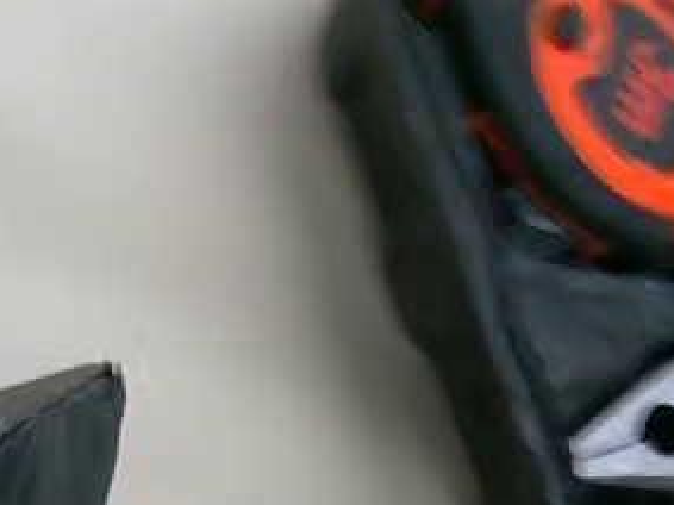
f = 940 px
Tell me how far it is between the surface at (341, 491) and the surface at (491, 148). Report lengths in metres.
I get 0.063 m.
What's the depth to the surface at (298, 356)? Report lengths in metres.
0.162 m from the camera.
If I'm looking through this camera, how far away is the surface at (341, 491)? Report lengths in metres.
Its depth is about 0.153 m.
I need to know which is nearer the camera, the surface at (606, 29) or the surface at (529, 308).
The surface at (529, 308), it seems.
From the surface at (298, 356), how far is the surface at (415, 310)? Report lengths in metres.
roughly 0.023 m
